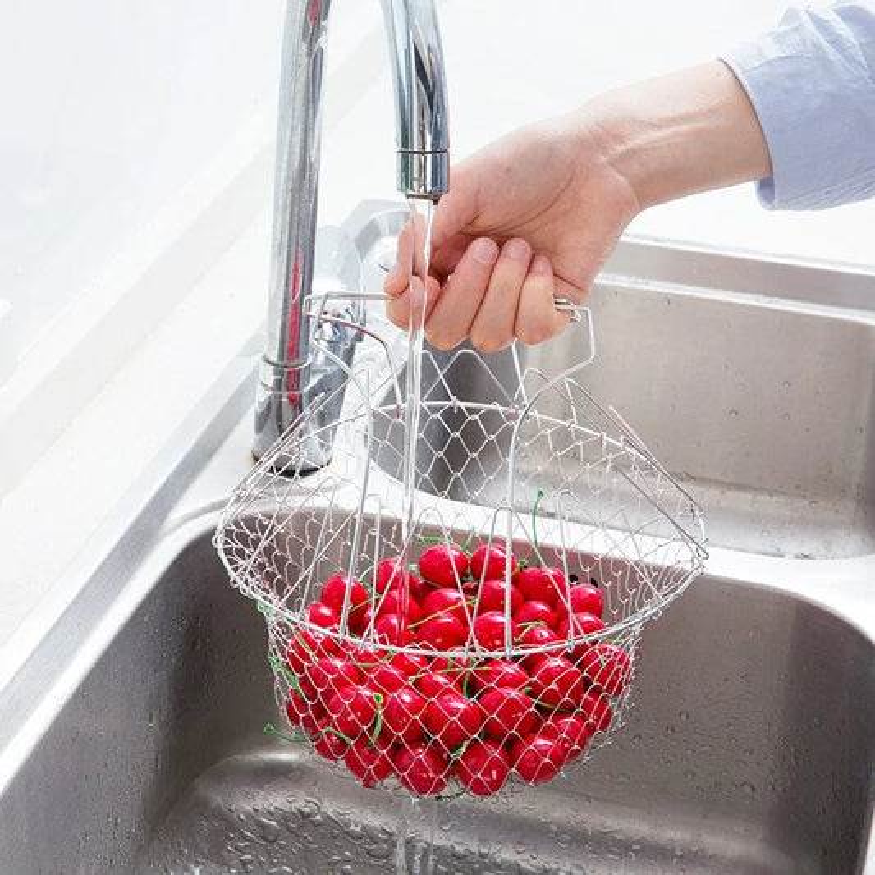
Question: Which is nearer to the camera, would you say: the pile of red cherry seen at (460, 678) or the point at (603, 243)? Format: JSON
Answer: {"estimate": "pile of red cherry seen at (460, 678)"}

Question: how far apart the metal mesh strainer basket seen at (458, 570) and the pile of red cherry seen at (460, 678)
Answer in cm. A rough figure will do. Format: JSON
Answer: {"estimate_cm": 9}

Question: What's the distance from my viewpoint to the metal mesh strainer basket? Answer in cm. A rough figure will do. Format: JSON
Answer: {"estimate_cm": 114}

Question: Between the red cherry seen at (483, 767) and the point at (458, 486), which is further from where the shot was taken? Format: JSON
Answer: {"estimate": "point at (458, 486)"}

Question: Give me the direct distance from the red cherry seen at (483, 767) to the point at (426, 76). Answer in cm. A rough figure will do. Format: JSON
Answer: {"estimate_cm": 31}

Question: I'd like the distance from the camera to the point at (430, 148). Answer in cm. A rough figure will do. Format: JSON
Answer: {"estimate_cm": 96}

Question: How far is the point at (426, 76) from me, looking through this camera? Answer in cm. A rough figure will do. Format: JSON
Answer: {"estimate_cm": 96}

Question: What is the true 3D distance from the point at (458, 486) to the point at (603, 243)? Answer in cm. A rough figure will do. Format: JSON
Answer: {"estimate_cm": 26}

